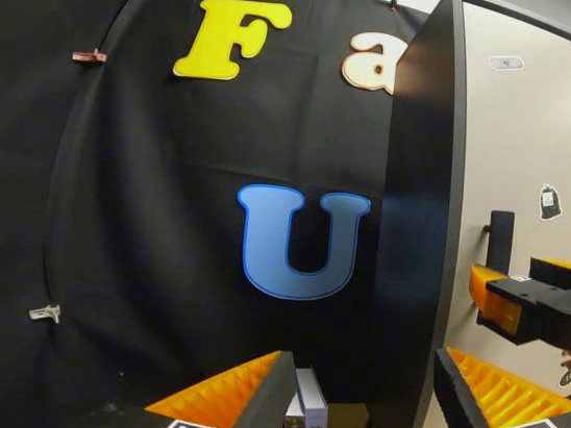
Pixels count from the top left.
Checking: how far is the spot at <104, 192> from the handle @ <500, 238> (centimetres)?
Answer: 82.6
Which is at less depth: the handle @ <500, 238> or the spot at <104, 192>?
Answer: handle @ <500, 238>
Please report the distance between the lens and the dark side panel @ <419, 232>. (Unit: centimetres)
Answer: 41.8
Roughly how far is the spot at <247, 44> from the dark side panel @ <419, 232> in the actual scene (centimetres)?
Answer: 71.9
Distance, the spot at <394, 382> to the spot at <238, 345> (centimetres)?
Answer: 46.0
